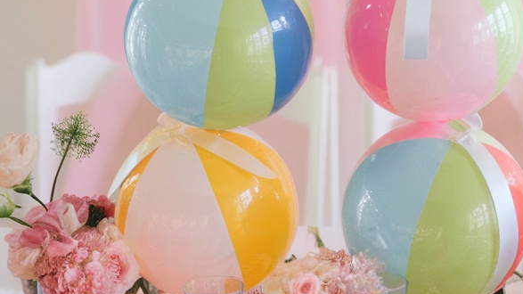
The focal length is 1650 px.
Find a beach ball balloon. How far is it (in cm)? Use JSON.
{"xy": [434, 28], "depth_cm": 186.9}
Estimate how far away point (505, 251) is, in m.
1.89
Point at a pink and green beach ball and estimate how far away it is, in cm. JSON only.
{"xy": [441, 212], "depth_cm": 185.7}
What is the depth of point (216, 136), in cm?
196.9
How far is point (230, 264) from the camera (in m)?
1.93
